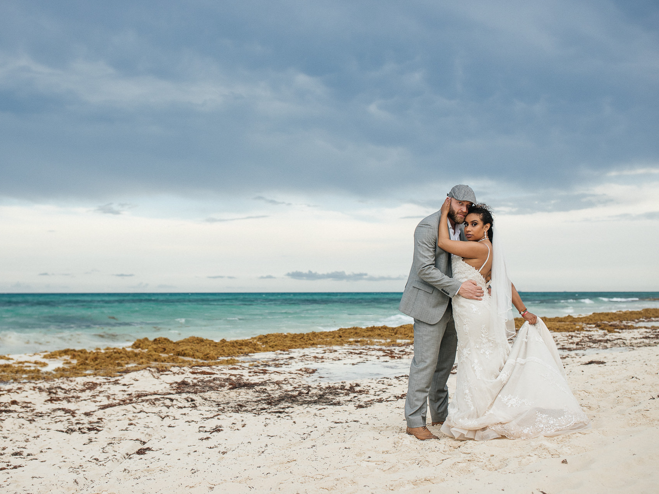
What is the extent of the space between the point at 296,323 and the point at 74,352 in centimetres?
997

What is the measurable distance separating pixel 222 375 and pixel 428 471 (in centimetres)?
513

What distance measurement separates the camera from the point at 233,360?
29.3 ft

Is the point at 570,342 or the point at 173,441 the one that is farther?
the point at 570,342

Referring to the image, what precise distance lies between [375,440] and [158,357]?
21.9 feet

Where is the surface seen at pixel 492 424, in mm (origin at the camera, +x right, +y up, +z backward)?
(1155, -1262, -3240)

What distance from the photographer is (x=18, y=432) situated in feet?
15.4

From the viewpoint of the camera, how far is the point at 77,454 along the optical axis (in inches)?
160

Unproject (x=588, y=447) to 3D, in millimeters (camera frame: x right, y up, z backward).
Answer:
(1613, -1250, -2832)

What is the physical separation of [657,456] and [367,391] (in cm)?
378

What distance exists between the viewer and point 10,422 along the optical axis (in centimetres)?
502

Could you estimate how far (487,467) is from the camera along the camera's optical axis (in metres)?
2.74

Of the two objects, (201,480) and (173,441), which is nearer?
(201,480)

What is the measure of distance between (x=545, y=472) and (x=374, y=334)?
418 inches

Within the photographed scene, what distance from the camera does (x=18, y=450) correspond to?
420cm

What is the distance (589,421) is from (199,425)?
362 cm

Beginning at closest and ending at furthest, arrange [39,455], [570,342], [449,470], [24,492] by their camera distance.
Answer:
[449,470]
[24,492]
[39,455]
[570,342]

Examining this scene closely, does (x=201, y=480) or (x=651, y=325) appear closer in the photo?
(x=201, y=480)

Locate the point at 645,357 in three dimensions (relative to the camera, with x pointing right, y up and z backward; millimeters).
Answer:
(4581, -1614, -6591)

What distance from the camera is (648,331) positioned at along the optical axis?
41.4 feet

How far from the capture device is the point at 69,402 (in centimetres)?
585

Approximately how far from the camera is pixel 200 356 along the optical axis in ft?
30.7

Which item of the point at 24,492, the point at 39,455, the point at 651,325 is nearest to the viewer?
the point at 24,492
